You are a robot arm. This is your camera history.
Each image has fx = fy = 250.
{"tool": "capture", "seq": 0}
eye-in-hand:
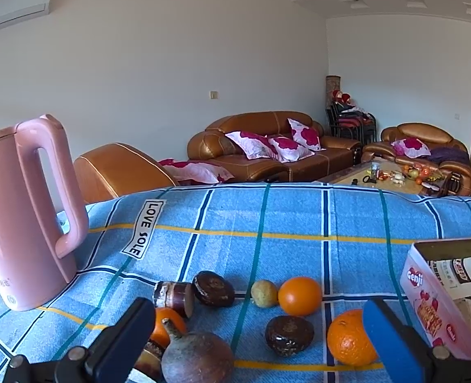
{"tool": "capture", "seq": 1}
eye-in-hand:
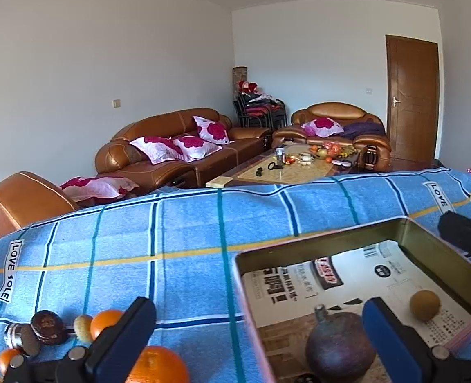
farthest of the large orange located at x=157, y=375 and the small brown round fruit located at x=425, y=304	the small brown round fruit
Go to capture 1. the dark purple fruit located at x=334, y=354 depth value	0.11m
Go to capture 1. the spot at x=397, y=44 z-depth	2.87m
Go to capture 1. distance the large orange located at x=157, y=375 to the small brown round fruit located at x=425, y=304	0.21m
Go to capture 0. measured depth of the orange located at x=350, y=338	0.13m
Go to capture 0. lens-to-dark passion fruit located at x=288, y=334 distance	0.15m
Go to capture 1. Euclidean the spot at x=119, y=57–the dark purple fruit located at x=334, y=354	2.99m
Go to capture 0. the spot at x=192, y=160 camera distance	2.48m
